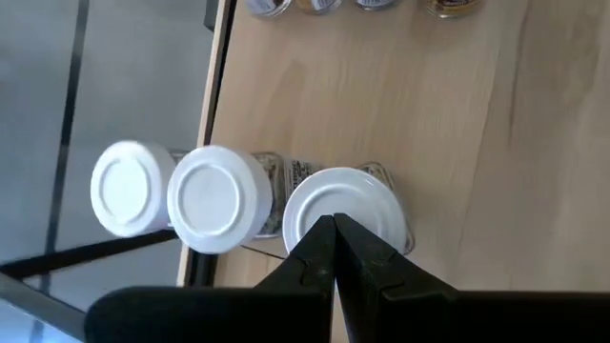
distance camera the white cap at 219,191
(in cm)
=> It's roughly 11.9 cm from the lens.
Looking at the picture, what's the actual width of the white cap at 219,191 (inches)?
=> Around 1.7 in, I'd say.
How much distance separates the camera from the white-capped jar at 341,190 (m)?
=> Depth: 0.111 m.
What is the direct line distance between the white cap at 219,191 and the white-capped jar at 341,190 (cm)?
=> That's roughly 4.7 cm.
